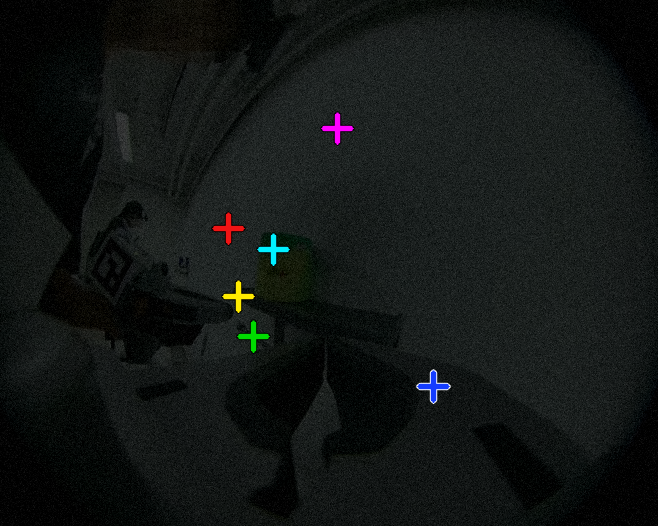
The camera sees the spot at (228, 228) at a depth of 59 centimetres.
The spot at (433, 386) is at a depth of 3 centimetres.
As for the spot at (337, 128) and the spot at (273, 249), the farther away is the spot at (337, 128).
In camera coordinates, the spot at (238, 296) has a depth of 25 centimetres.
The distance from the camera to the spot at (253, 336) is 25 centimetres.
